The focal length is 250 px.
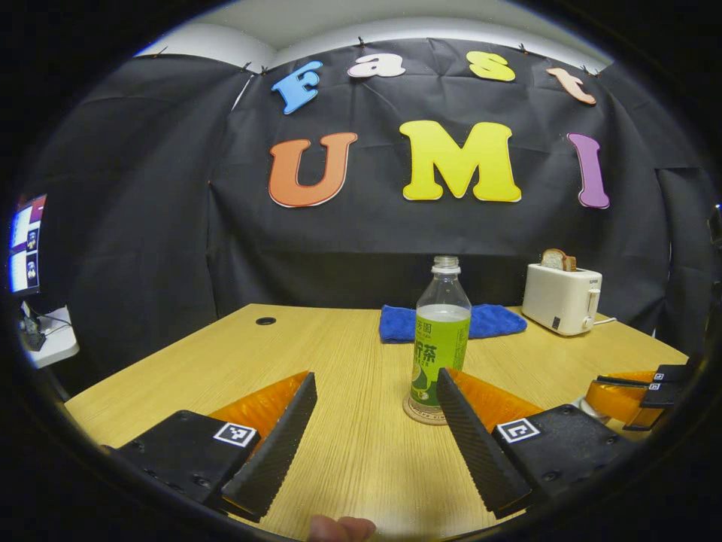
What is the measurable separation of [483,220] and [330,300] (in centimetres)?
50.0

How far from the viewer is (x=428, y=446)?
0.170 metres

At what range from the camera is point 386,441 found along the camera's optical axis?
18.4 centimetres

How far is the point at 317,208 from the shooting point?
2.186 ft

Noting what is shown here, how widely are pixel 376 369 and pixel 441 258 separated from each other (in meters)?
0.223

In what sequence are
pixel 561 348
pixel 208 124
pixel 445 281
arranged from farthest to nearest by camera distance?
pixel 208 124
pixel 561 348
pixel 445 281

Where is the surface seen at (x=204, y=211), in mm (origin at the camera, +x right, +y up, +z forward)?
(-546, 237, 683)

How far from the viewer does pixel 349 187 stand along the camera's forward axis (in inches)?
25.43

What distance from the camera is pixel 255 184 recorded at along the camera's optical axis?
0.700 meters

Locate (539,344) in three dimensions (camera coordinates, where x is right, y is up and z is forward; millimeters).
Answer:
(344, -160, 351)

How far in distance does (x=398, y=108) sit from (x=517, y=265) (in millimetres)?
660

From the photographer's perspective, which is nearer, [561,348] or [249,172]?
[561,348]

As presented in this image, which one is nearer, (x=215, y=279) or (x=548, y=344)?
(x=548, y=344)

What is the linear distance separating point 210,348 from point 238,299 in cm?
40.2

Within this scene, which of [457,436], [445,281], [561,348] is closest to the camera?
[457,436]

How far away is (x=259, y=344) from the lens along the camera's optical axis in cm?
41.8

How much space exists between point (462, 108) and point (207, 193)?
91.5 cm

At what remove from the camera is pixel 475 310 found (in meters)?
0.527

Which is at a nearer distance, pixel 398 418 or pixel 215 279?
pixel 398 418

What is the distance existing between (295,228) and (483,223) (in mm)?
530

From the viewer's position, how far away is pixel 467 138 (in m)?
0.556

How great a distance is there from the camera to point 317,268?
0.679 metres

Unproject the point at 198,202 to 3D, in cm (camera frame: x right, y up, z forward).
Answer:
(-56.1, 26.7, 65.7)
